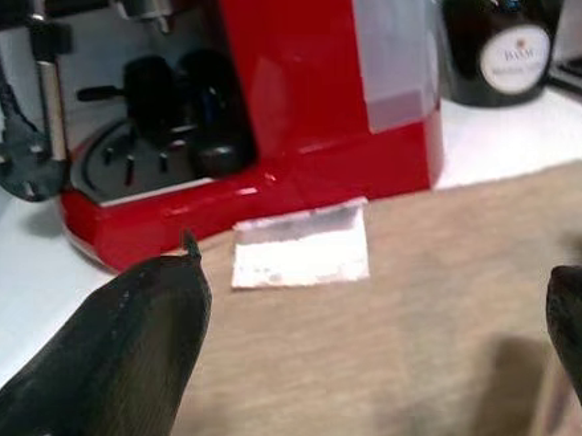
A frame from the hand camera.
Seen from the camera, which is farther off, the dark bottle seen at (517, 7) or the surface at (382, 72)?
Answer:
dark bottle seen at (517, 7)
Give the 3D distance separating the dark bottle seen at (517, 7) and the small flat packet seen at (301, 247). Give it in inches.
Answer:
10.6
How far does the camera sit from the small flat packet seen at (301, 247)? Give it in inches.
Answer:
11.8
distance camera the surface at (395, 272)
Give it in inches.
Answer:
11.0
